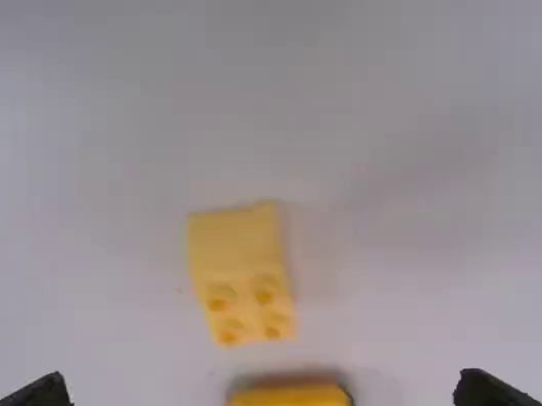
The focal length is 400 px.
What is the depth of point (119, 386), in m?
0.20
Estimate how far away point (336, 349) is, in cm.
18.3
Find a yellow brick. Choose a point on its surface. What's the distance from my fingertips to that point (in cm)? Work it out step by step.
Where the fingertips would meet: pixel (264, 393), depth ≈ 9.5 cm
Yellow brick: pixel (239, 270), depth ≈ 13.7 cm
Forward = object depth - fingertip depth = 13.7 - 9.5 = 4.2 cm
Right of the fingertips ≈ -0.9 cm
Down from the fingertips ≈ -2.7 cm
Total distance = sqrt(forward^2 + right^2 + down^2) = sqrt(4.2^2 + (-0.9)^2 + (-2.7)^2) = 5.1 cm
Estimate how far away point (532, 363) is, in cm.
18.7
